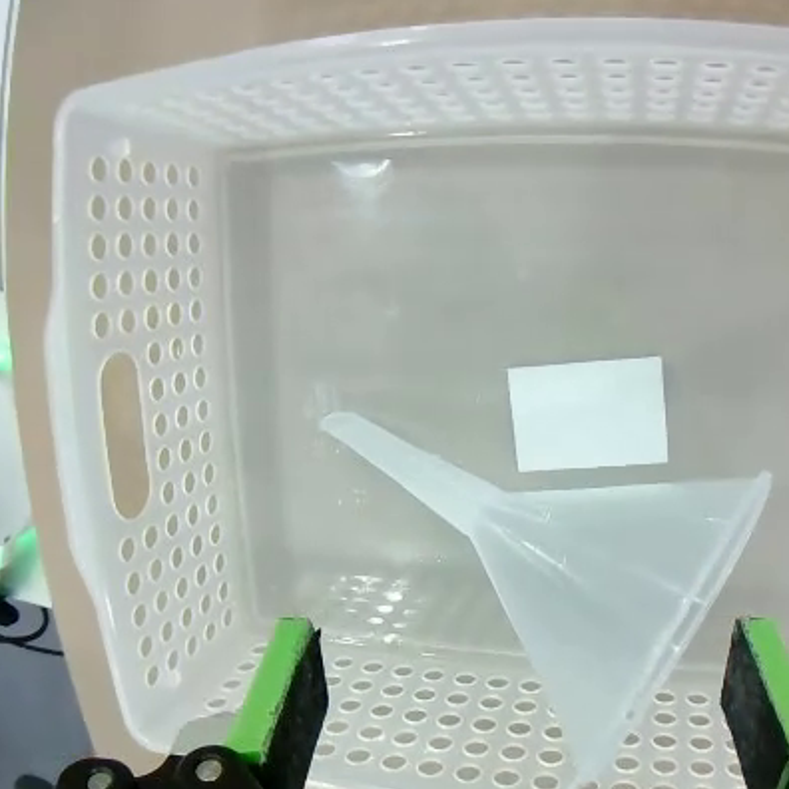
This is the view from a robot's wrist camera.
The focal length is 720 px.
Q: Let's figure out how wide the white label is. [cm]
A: 3 cm
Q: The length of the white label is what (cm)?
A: 5 cm
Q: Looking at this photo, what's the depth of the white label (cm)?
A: 24 cm
